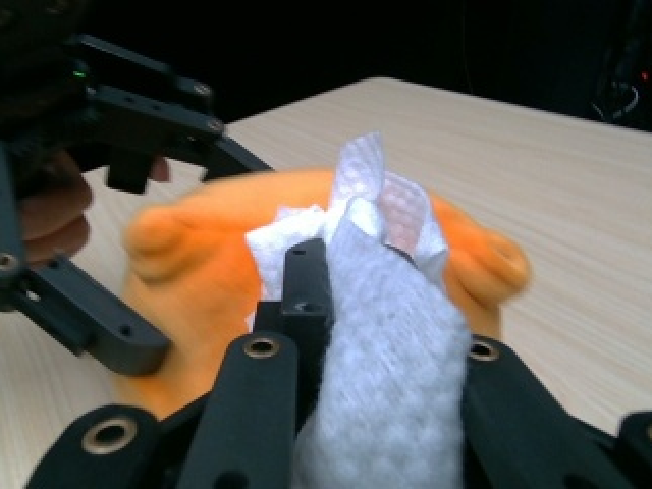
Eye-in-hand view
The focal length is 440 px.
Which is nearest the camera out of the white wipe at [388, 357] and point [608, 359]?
the white wipe at [388, 357]

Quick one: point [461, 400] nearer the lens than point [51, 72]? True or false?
true

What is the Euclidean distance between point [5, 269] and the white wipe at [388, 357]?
10.6 cm

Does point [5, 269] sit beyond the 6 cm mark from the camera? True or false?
true

